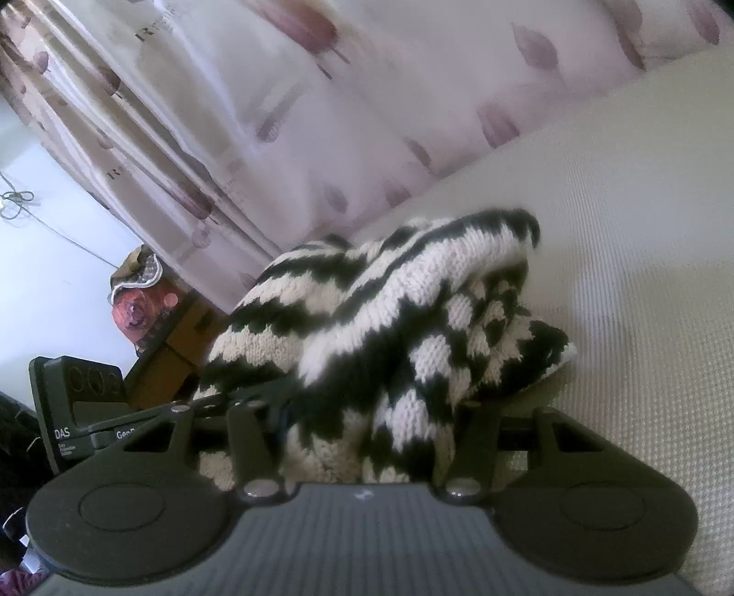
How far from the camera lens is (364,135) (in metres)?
0.591

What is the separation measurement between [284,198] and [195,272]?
52.5cm

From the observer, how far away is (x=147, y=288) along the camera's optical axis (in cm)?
109.6

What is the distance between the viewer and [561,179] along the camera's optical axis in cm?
28.1

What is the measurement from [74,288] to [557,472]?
74.26 inches

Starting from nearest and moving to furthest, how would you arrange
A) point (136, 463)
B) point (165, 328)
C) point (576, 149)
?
point (136, 463) → point (576, 149) → point (165, 328)

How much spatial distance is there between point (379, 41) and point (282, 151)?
0.343m

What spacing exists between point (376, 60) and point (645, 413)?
21.91 inches

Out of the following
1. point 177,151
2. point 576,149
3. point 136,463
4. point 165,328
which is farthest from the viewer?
point 165,328

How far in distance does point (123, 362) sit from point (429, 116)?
1571mm

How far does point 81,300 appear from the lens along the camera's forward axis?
4.144 ft

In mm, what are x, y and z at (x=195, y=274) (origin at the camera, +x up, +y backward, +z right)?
(116, -1090, -581)

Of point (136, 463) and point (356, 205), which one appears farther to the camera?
point (356, 205)

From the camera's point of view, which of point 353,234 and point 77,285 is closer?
point 353,234

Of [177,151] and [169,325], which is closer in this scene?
[177,151]

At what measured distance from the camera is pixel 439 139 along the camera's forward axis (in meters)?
0.532

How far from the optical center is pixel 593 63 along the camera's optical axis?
12.38 inches

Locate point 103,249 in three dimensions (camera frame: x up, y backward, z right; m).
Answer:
(0.295, -1.347, -1.302)

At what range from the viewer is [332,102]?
55.8 cm

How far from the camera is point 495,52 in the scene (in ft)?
1.237

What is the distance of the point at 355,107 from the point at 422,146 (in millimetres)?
142

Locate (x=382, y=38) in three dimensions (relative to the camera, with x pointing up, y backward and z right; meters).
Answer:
(0.419, -0.411, 0.031)

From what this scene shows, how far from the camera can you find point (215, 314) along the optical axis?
113.0 cm
